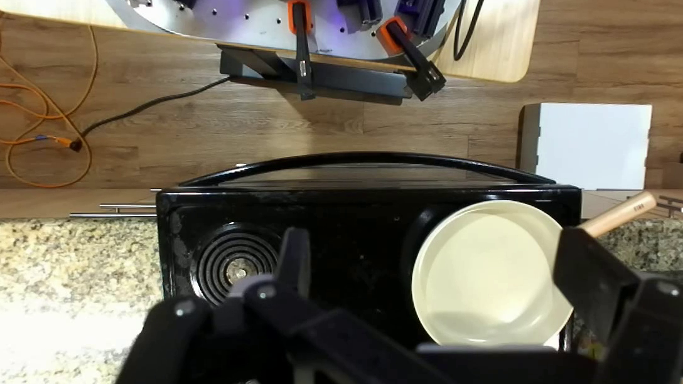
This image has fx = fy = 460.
### Camera distance of the spot at [610, 135]?
61.0in

### Is the coil burner @ [222, 260] out past 15in from the camera? Return a boolean.
true

### Give the 3D distance separating the black stove @ [359, 247] and the coil burner @ [222, 260].
10.1in

